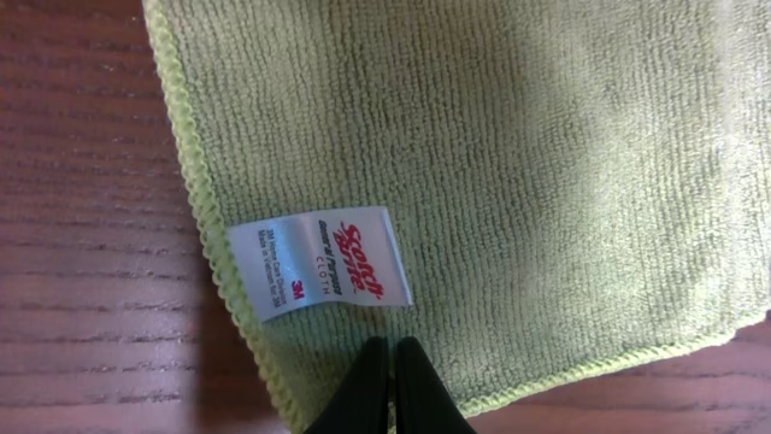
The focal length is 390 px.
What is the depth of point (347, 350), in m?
0.096
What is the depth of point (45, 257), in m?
0.080
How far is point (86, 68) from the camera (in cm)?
7.8
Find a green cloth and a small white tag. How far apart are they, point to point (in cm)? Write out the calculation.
Green cloth: pixel (547, 125), depth ≈ 10.0 cm
Small white tag: pixel (317, 257), depth ≈ 9.1 cm
Offset across the image ≈ 6.6 cm
Depth offset = 10.0 - 9.1 = 0.9 cm
Straight-line distance = √(offset across the image² + depth offset²) = √(6.6² + 0.9²) = 6.7 cm
